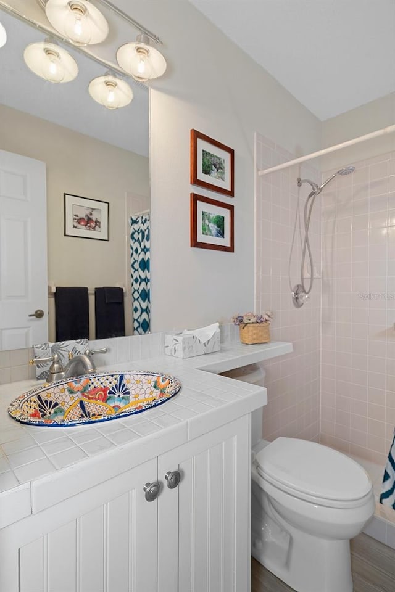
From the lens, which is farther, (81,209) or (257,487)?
(257,487)

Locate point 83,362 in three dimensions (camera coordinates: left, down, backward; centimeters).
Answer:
(38, 22, -102)

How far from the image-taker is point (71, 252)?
1.11 m

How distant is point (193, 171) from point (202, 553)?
144 centimetres

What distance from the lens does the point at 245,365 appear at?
1409 mm

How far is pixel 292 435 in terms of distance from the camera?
2148 mm

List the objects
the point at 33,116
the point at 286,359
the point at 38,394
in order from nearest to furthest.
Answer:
the point at 38,394
the point at 33,116
the point at 286,359

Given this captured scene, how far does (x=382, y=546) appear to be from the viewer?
4.99 feet

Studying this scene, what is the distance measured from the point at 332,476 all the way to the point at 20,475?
1.12 meters

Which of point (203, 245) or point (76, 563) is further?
point (203, 245)

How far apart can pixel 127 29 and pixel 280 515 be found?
6.61 ft

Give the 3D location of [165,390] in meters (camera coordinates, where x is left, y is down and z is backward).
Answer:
(0.10, 0.29, -0.96)

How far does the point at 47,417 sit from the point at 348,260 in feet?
7.25

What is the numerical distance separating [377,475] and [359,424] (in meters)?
0.34

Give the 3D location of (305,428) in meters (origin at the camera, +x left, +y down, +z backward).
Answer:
(-0.80, 0.98, -2.30)

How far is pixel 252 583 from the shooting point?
4.31 ft

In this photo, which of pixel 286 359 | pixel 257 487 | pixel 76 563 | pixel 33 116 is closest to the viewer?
pixel 76 563

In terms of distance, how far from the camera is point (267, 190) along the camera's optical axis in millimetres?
1965

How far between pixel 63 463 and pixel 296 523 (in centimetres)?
102

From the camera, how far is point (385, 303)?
84.1 inches

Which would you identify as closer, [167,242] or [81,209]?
[81,209]

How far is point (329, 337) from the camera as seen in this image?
8.03 ft

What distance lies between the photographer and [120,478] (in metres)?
0.63
